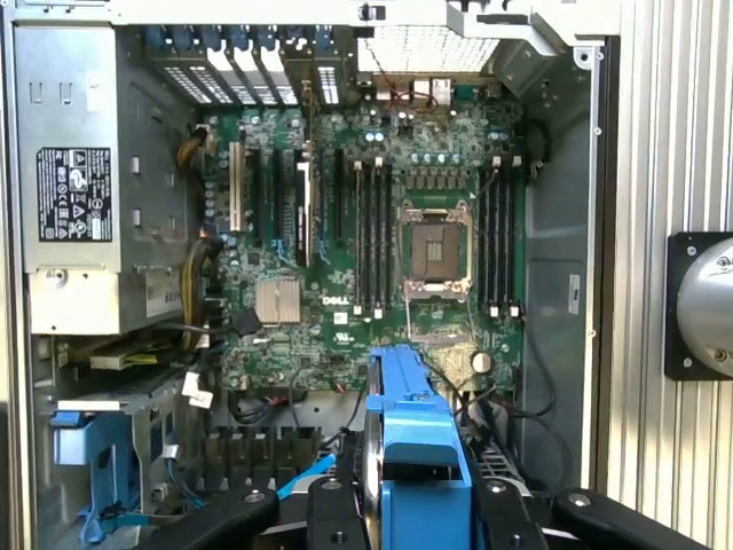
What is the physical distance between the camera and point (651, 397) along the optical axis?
19.29 inches

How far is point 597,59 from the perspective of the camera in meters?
0.303

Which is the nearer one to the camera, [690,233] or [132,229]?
[132,229]

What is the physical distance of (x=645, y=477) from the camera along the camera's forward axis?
49.2cm

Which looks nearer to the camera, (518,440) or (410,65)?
(410,65)

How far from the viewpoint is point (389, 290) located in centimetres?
45.7

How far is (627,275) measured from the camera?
484 mm

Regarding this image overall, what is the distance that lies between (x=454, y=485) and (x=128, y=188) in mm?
309

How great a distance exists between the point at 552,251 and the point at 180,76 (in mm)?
349

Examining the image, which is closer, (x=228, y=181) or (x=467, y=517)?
(x=467, y=517)

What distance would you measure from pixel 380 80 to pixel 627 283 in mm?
336

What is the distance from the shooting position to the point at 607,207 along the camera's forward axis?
308 mm

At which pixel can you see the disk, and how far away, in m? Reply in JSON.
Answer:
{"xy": [422, 453], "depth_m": 0.110}

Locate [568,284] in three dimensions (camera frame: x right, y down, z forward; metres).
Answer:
(0.163, 0.004, 0.360)

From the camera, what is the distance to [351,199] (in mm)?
454

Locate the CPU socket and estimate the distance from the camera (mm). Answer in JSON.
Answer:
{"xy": [436, 249], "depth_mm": 458}

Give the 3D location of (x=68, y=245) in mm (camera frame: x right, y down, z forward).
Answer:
(-206, -24, 309)

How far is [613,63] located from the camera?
0.301m

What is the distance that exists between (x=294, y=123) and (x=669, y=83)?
0.396 metres
